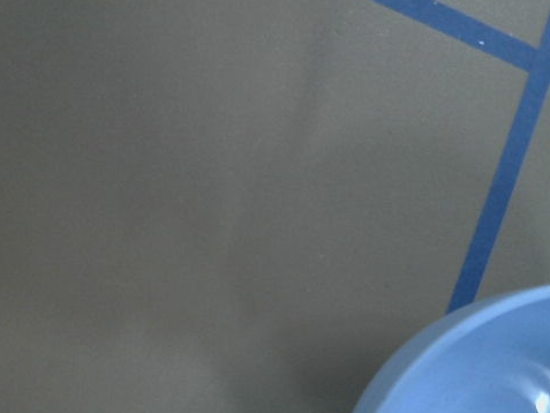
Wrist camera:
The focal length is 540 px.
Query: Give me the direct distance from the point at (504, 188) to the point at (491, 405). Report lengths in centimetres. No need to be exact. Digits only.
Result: 8
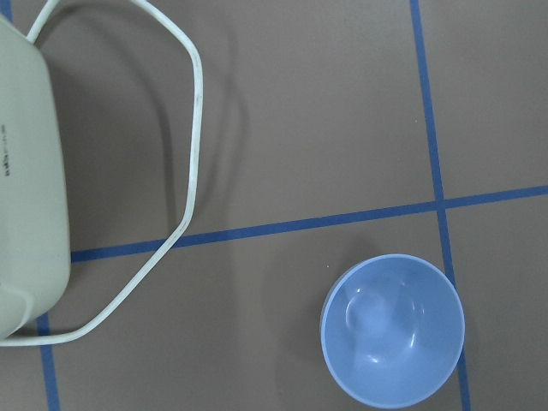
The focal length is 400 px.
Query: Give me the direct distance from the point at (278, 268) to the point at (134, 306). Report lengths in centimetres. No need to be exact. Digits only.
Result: 14
